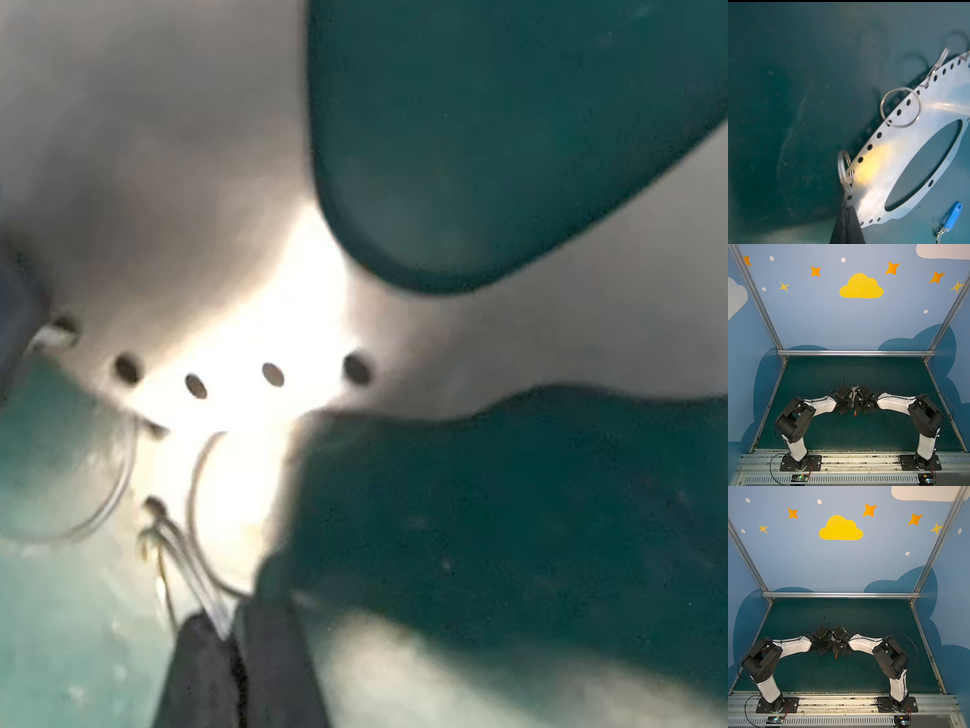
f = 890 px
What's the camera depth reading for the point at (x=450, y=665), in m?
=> 0.116
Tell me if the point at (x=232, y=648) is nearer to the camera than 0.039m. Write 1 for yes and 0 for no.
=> 0
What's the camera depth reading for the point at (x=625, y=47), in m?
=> 0.088
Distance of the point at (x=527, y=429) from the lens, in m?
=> 0.104
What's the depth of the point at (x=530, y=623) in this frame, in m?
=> 0.112
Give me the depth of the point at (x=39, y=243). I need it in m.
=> 0.106
